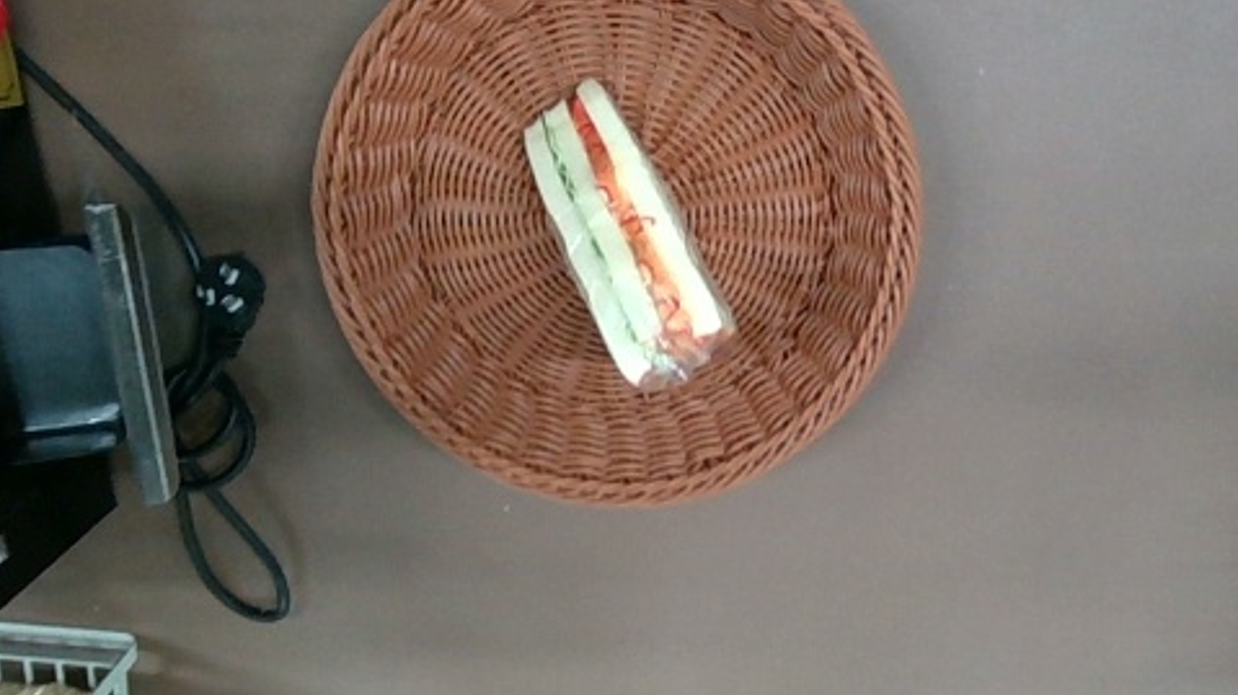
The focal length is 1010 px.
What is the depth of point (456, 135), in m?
0.510
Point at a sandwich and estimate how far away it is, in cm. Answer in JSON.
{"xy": [624, 233], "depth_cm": 44.5}
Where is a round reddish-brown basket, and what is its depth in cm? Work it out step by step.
Position in the image: (451, 40)
Opposite edges: (311, 206), (921, 206)
Apparent span = 921 − 311 = 610 px
Physical span ≈ 29.1 cm
Distance = focal length × physical span / apparent span = 1010 × 29.1 / 610 = 48.2 cm
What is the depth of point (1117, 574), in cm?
60.7
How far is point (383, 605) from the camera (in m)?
0.613
